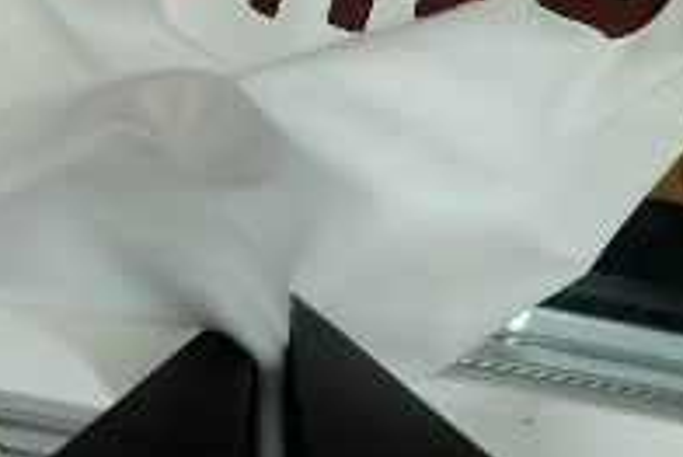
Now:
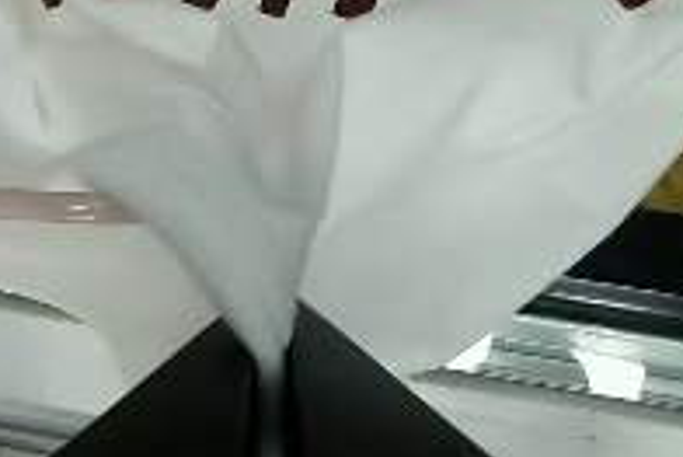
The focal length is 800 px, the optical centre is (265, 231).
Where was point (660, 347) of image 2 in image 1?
[612, 336]
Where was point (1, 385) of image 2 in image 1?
out of view
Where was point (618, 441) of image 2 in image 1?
[559, 427]
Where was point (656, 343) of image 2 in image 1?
[608, 332]
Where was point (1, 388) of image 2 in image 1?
out of view
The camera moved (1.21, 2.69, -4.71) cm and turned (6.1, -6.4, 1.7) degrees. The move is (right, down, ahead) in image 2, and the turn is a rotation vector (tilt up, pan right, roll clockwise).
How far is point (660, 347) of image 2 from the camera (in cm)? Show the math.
Same point in image 1: (612, 336)
Lens distortion: small
With the camera's turn undone = (612, 336) rotated by (-6.1, 6.4, -1.7) degrees = (737, 420)
Disparity in x = 737 - 660 = 77 px
Pixels from centre = 737 - 265 = 472 px
Depth = (focal length * move right - pixels from centre * move ahead) / disparity = (800 * 1.21 - 472 * (-4.71)) / 77 = (968 - (-2223.12)) / 77 = 3191.12 / 77 = 41.4 cm
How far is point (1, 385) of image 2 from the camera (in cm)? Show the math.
Same point in image 1: out of view, so can't triangulate
Depth: about 50.2 cm
